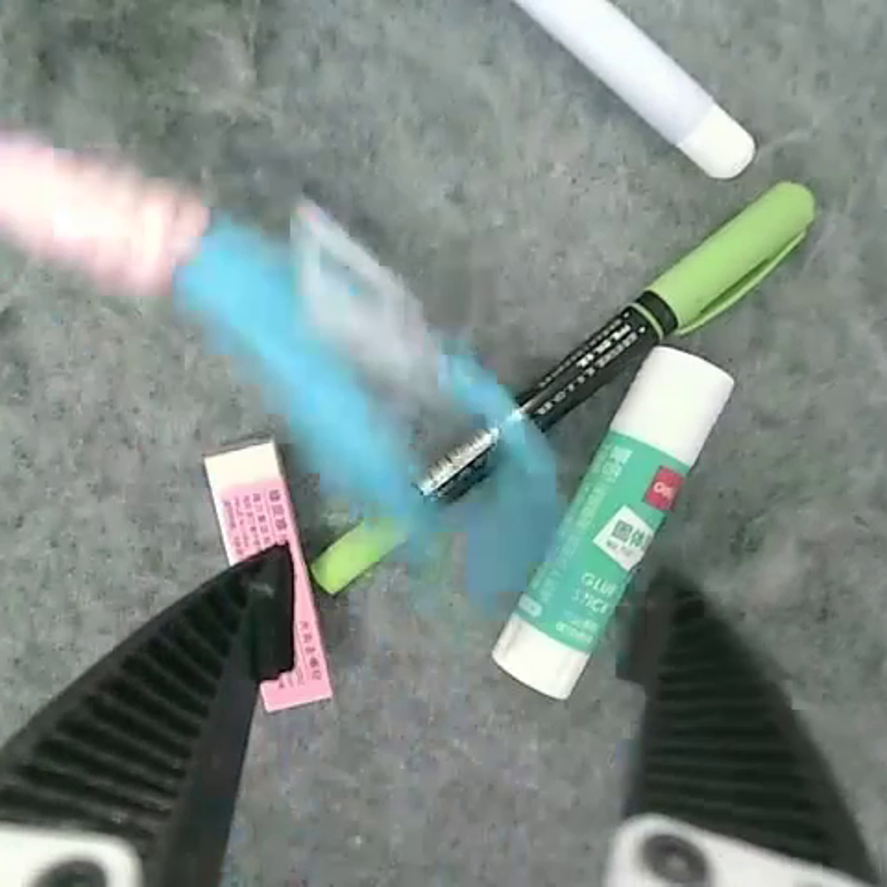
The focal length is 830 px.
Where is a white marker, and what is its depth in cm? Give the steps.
Position in the image: (634, 76)
Edges: (617, 97), (662, 48)
Apparent span = √((662 - 617)² + (97 - 48)²) = 67 px
Physical span ≈ 1.4 cm
Depth = focal length × physical span / apparent span = 830 × 1.4 / 67 = 17.3 cm
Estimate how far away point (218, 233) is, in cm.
18.6
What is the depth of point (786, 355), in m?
0.199
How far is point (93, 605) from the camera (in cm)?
19.6
